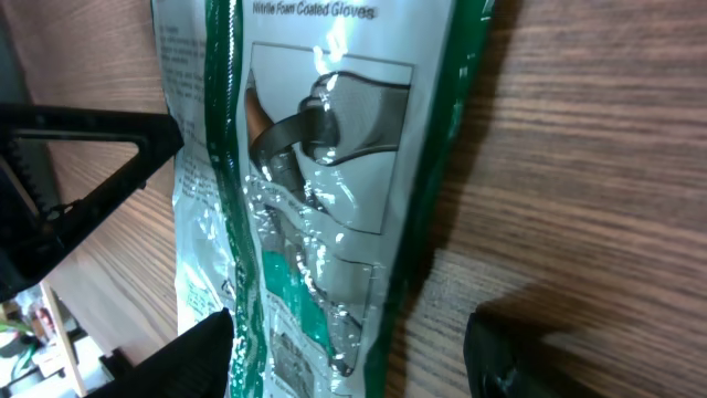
1. how much sideways and how much vertical for the gripper to target the packet at column 317, row 86
(in cm) Round it. Don't use digits.
left by one centimetre, then up by six centimetres
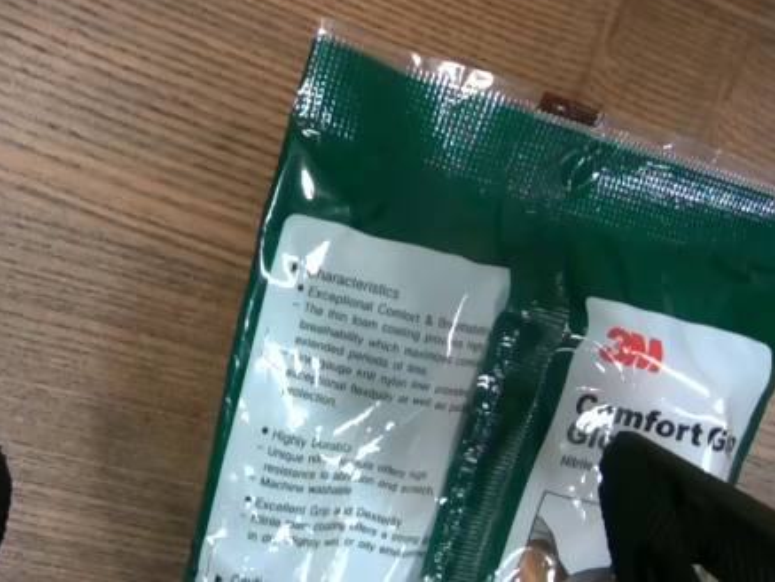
2. how much sideways and how much vertical for the gripper to target the green plastic glove packet at column 522, row 286
(in cm) Round it. Don't use digits.
right by five centimetres, then up by one centimetre
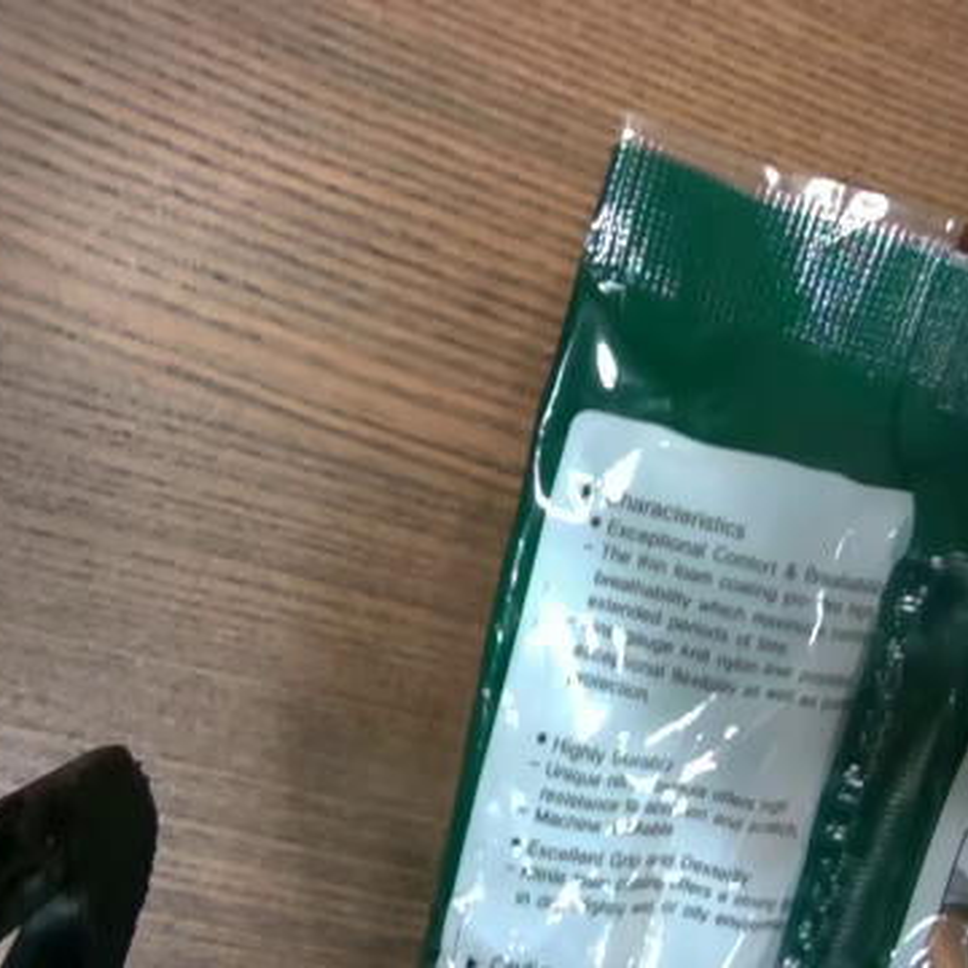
3. how much sideways and how much vertical for the gripper to target the green plastic glove packet at column 931, row 522
(in cm) Round it. Don't use digits.
right by five centimetres, then up by one centimetre
